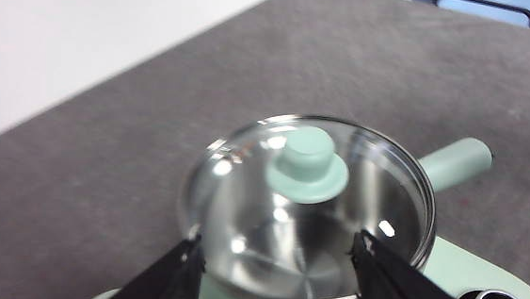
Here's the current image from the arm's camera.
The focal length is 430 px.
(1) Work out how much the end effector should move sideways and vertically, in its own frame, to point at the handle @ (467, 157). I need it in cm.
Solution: Right: 14.6 centimeters, down: 5.7 centimeters.
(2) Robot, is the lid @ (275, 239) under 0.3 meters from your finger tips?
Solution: Yes.
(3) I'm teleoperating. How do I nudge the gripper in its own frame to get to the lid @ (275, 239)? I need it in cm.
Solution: Left: 0.4 centimeters, down: 9.1 centimeters, forward: 14.4 centimeters.
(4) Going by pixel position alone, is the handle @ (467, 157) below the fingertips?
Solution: No.
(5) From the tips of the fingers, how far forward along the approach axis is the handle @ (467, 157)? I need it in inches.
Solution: 8.1 inches.
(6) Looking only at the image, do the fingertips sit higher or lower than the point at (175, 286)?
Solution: Higher.
